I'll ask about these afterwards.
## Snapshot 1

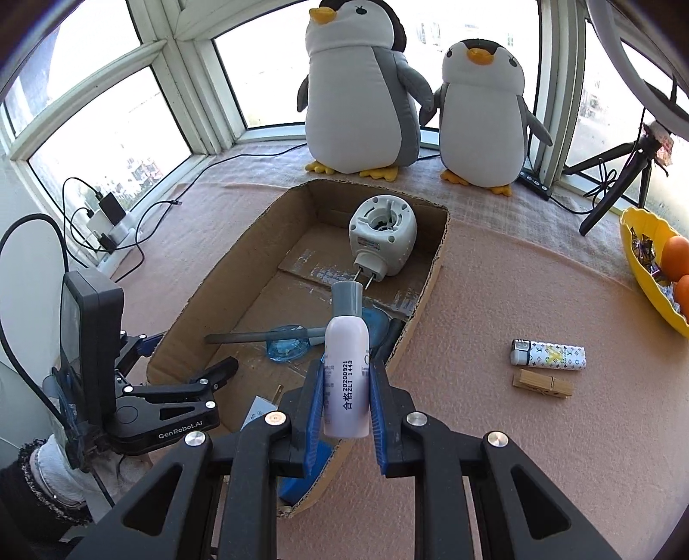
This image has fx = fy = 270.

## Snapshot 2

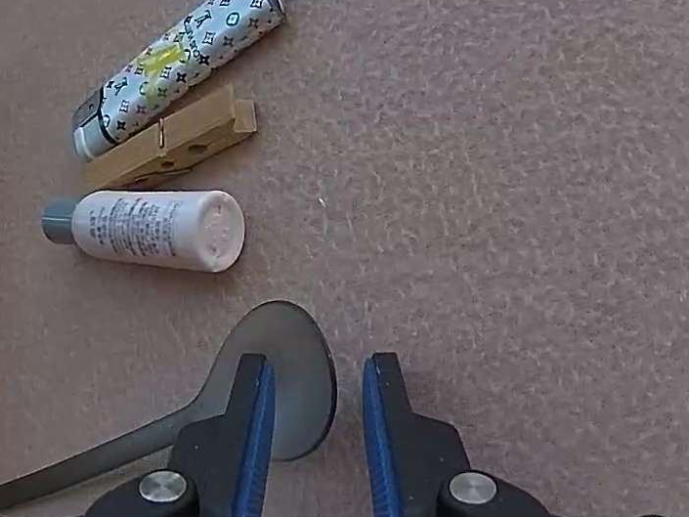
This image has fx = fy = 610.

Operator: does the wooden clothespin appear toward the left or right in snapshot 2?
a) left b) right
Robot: a
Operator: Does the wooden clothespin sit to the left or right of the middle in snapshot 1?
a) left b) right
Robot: b
